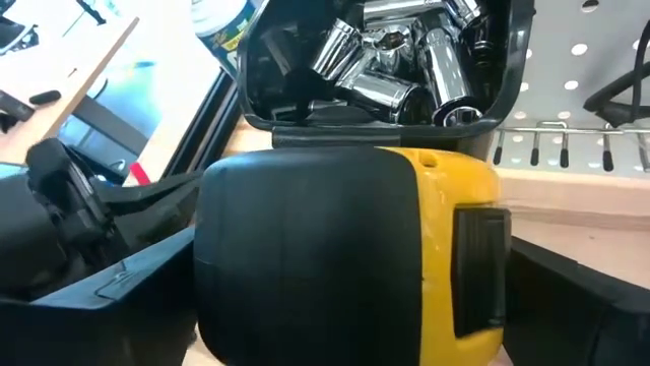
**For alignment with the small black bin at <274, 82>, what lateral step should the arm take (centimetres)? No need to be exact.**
Left by 3 centimetres.

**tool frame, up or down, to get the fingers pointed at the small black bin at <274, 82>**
Up.

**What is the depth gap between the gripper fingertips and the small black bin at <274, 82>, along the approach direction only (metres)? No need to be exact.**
0.05 metres.

